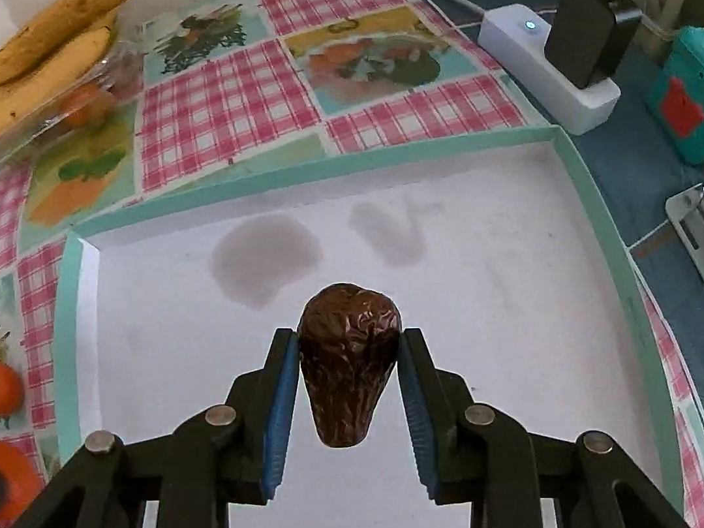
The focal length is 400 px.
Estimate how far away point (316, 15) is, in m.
0.318
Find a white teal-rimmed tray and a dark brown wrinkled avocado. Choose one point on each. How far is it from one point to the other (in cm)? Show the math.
White teal-rimmed tray: at (492, 241), depth ~ 20.7 cm
Dark brown wrinkled avocado: at (347, 326), depth ~ 11.0 cm
Offset across the image ~ 8.3 cm
Depth offset = 20.7 - 11.0 = 9.7 cm
Distance = sqrt(offset across the image**2 + depth offset**2) = sqrt(8.3**2 + 9.7**2) = 12.8 cm
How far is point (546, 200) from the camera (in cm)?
21.4
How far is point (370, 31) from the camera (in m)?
0.299
